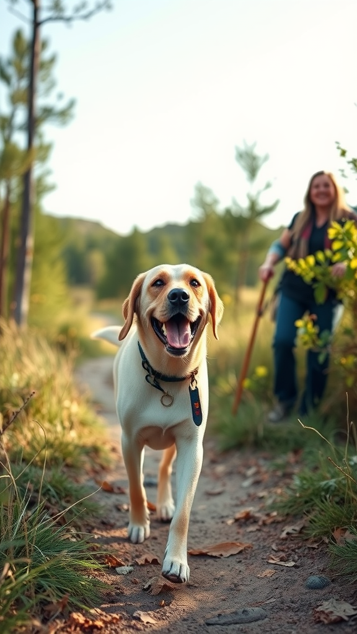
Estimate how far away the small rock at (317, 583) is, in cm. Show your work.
Endpoints: (304, 583), (330, 581)
True span ≈ 12.1 cm
Apparent span = sqrt((330 - 304)^2 + (583 - 581)^2) = 26 px
Focal length ≈ 560 px
Depth = focal length * true span / apparent span = 560 * 12.1 / 26 = 260.6 cm
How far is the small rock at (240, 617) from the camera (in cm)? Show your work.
Endpoints: (205, 623), (267, 612)
True span ≈ 27.8 cm
Apparent span = sqrt((267 - 205)^2 + (623 - 612)^2) = 63 px
Depth = focal length * true span / apparent span = 560 * 27.8 / 63 = 247.1 cm
